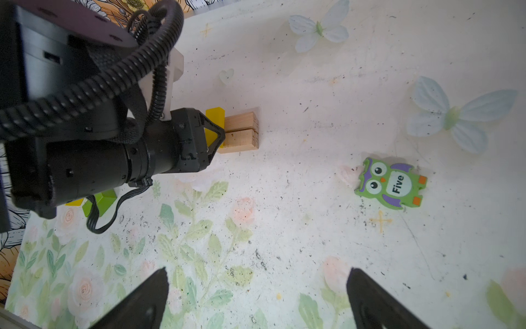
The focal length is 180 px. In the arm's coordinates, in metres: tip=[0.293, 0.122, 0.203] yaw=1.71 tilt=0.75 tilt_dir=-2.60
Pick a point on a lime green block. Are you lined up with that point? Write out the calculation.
Lime green block: at (103, 202)
Going straight down, the gripper lands at: (301, 237)
Offset right in the image ~ -0.413 m
Offset up in the image ~ 0.059 m
Image right, in the arm's axes = (cos(yaw), sin(yaw)) = (cos(1.71), sin(1.71)) = (-0.139, 0.990)
Image up, in the arm's axes = (-sin(yaw), cos(yaw)) = (-0.990, -0.139)
Move = offset right * image right + offset up * image up = -0.413 * (-0.139, 0.990) + 0.059 * (-0.990, -0.139) = (-0.001, -0.417) m
New position = tip + move = (0.293, 0.122) + (-0.001, -0.417) = (0.292, -0.295) m
Length of the move = sqrt((-0.001)**2 + (-0.417)**2) = 0.417 m
Lined up (within 0.02 m)? 0.417 >= 0.02, so no
